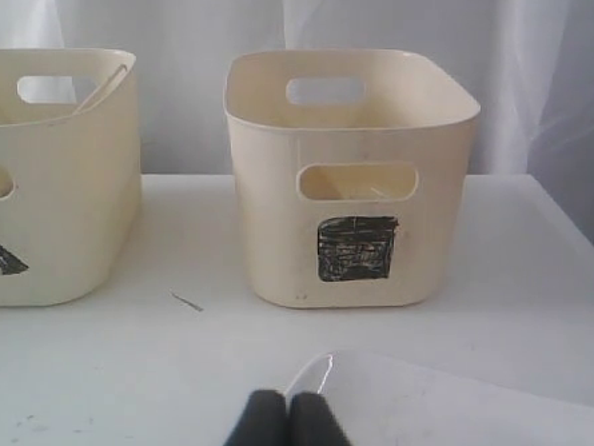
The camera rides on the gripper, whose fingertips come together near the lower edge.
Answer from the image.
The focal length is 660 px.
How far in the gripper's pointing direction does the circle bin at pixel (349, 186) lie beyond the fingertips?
approx. 36.4 cm
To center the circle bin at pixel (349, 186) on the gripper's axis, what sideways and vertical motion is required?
5.2 cm to the right and 4.4 cm down
